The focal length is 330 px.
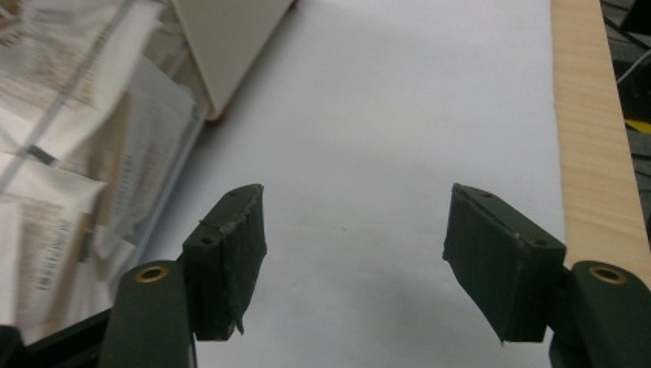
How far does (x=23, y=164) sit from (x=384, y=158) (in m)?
0.14

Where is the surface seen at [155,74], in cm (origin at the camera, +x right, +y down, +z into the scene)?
(-5.8, -3.8, 11.4)

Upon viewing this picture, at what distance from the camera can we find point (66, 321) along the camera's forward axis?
10.2 cm

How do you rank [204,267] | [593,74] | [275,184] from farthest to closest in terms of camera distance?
[593,74], [275,184], [204,267]

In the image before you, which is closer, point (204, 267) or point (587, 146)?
point (204, 267)

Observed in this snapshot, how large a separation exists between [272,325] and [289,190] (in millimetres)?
57

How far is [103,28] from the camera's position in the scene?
0.11 metres

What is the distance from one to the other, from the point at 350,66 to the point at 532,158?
11.1 centimetres

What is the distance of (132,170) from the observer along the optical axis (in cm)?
11.2

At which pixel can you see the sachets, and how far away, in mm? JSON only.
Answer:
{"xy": [69, 154], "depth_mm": 95}

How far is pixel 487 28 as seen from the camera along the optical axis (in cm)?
22.3

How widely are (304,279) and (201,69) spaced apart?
0.09 meters

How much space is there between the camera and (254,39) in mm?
173

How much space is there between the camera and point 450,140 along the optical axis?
0.17m

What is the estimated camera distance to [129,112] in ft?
0.34

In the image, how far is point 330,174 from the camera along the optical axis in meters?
0.15

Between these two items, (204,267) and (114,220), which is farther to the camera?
(114,220)

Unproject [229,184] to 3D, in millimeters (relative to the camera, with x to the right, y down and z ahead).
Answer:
(-44, 0, 154)
